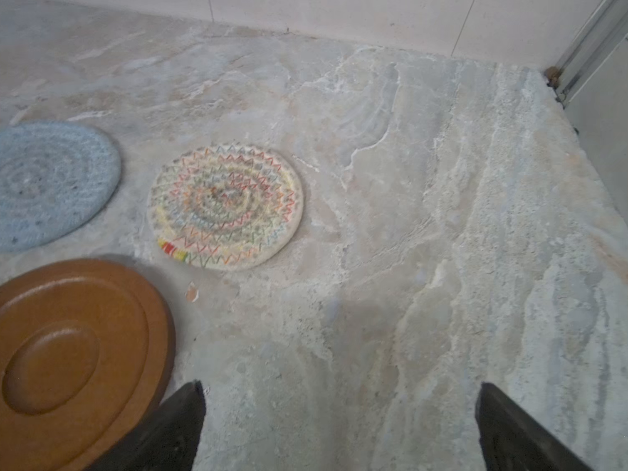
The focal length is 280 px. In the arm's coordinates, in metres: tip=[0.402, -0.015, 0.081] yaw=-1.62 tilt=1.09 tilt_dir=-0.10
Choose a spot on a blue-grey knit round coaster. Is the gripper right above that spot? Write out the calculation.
Blue-grey knit round coaster: pixel (32, 181)
Where the gripper would land: (324, 414)
Offset right in the picture: about -0.209 m
Offset up in the picture: about 0.127 m
Picture right, in the arm's axes = (cos(yaw), sin(yaw)) = (cos(-1.62), sin(-1.62)) = (-0.049, -0.999)
Picture up, in the arm's axes = (-sin(yaw), cos(yaw)) = (0.999, -0.049)
Move = offset right * picture right + offset up * picture up = -0.209 * (-0.049, -0.999) + 0.127 * (0.999, -0.049) = (0.137, 0.203) m
Target = tip + move = (0.402, -0.015) + (0.137, 0.203) = (0.539, 0.188) m
Length of the move = sqrt(0.137^2 + 0.203^2) = 0.245 m
Lined up (within 0.02 m)? 0.245 >= 0.02, so no
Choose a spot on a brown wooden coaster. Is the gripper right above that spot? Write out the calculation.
Brown wooden coaster: pixel (63, 345)
Where the gripper would land: (324, 414)
Offset right in the picture: about -0.137 m
Offset up in the picture: about 0.025 m
Picture right, in the arm's axes = (cos(yaw), sin(yaw)) = (cos(-1.62), sin(-1.62)) = (-0.049, -0.999)
Picture up, in the arm's axes = (-sin(yaw), cos(yaw)) = (0.999, -0.049)
Move = offset right * picture right + offset up * picture up = -0.137 * (-0.049, -0.999) + 0.025 * (0.999, -0.049) = (0.032, 0.136) m
Target = tip + move = (0.402, -0.015) + (0.032, 0.136) = (0.434, 0.121) m
Length of the move = sqrt(0.032^2 + 0.136^2) = 0.140 m
Lined up (within 0.02 m)? 0.140 >= 0.02, so no
